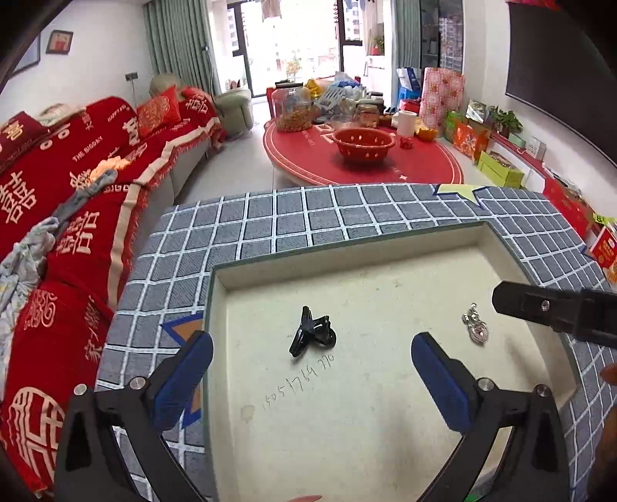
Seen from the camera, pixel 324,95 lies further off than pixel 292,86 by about nineteen centimetres.
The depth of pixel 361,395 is fifteen centimetres.
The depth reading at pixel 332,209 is twenty-nine centimetres.
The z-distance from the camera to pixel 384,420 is thirteen centimetres.
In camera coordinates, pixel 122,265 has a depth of sixty-three centimetres.
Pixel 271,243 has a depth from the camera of twenty-six centimetres.
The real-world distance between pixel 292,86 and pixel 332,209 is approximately seventy-eight centimetres.
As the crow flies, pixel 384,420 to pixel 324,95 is one hundred twenty-one centimetres.
